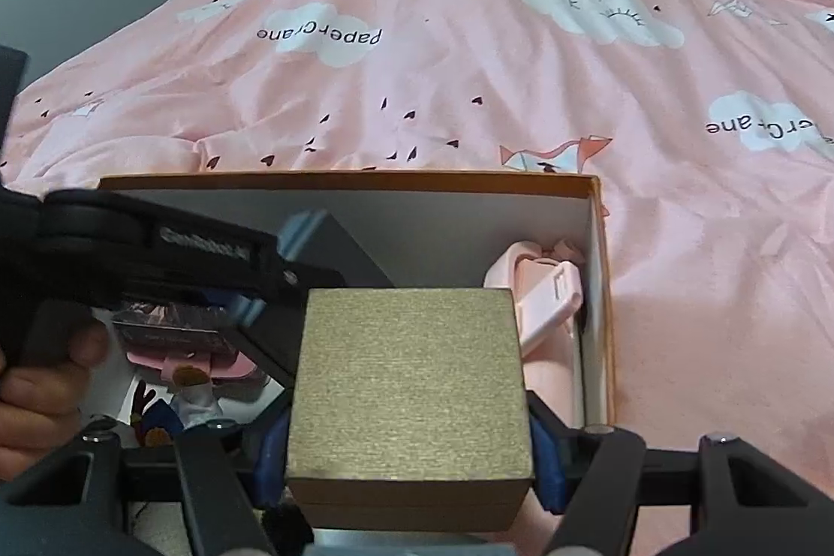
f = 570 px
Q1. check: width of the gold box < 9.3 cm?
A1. Yes.

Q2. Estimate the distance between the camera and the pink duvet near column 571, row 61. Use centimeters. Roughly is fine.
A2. About 53 cm.

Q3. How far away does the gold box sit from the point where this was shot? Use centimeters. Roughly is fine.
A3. About 12 cm.

